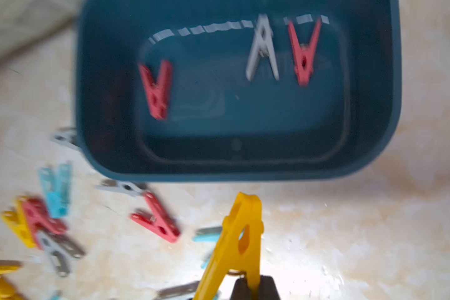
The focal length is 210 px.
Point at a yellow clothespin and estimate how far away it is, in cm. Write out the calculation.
Location: (242, 217)
Endpoints: (210, 258), (260, 277)
Size in the image = sqrt((260 - 210)**2 + (277 - 258)**2) = 53 px
Real size ~ 2.2 cm
Depth = focal length * real size / size in the image = 210 * 2.2 / 53 = 8.7 cm
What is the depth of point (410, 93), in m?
0.20
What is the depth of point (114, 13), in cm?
19.2
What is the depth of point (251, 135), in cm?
21.4
